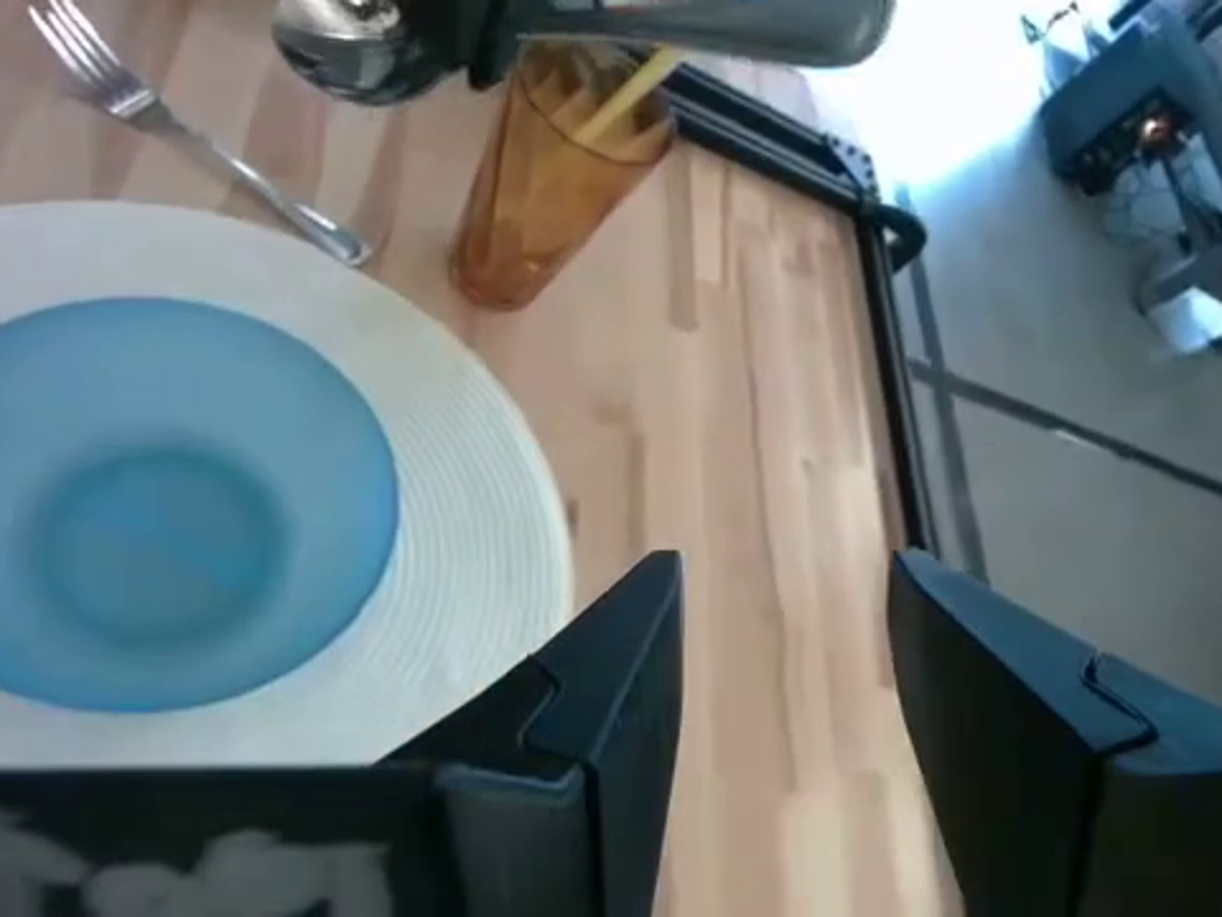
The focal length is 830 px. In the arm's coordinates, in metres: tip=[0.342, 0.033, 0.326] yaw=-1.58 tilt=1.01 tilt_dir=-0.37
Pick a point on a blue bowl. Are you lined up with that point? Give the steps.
Blue bowl: at (156, 472)
Where the gripper would land, going straight down: (365, 852)
Error right in the picture: about -0.127 m
Error up in the picture: about 0.150 m
Picture right, in the arm's axes = (cos(yaw), sin(yaw)) = (cos(-1.58), sin(-1.58)) = (-0.009, -1.000)
Picture up, in the arm's axes = (-sin(yaw), cos(yaw)) = (1.000, -0.009)
Move = error right * picture right + error up * picture up = -0.127 * (-0.009, -1.000) + 0.150 * (1.000, -0.009) = (0.151, 0.126) m
Target = tip + move = (0.342, 0.033) + (0.151, 0.126) = (0.493, 0.159) m
Distance to move = sqrt(0.151^2 + 0.126^2) = 0.197 m
Lined up (within 0.02 m)? 0.197 >= 0.02, so no
